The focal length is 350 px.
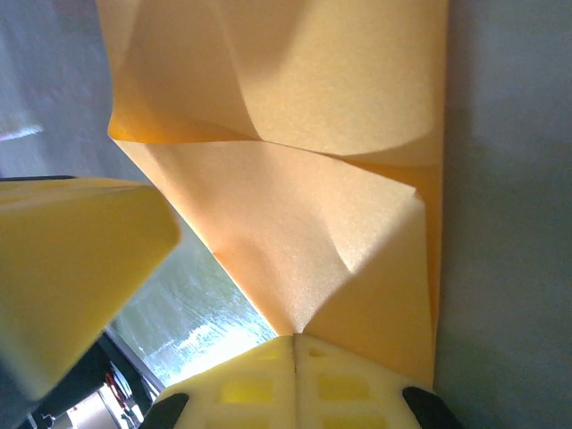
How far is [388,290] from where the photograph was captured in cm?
6.3

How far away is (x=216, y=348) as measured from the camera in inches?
5.52

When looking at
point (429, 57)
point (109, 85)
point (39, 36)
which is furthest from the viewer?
point (39, 36)

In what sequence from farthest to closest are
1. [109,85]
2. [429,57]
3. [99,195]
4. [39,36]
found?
[39,36] → [109,85] → [99,195] → [429,57]

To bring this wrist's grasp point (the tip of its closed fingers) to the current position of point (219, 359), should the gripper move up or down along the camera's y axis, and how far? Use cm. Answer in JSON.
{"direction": "down", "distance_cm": 2.3}

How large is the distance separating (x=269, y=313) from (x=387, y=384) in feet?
0.132

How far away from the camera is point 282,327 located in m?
0.094

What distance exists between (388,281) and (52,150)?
225mm

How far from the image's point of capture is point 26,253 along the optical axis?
0.193 feet

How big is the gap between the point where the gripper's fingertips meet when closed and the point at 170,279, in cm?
7.6

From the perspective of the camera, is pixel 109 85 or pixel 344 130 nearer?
pixel 344 130

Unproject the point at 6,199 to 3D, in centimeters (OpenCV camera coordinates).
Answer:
(-5.8, -0.3, 7.1)

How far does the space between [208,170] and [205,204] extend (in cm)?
1.1

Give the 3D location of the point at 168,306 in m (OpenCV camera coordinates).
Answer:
(-0.056, 0.043, 0.163)

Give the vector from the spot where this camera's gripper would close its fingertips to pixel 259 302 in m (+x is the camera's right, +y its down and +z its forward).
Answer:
(-0.010, -0.012, 0.005)

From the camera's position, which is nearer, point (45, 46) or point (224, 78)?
point (224, 78)

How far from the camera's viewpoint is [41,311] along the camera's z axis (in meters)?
0.060

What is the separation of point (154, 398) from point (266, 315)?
10.40 inches

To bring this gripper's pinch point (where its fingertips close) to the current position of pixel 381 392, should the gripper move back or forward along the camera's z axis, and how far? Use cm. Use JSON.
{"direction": "back", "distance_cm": 3.0}

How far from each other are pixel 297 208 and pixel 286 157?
0.035ft

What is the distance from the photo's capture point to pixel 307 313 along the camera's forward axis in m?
0.084

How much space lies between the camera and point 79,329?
64 millimetres

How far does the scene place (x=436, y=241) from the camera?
0.053 meters

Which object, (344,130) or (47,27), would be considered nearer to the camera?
(344,130)

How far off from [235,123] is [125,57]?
1.90 inches

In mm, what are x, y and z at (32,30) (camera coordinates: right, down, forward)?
(-112, -81, 151)

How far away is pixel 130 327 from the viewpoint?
245 millimetres
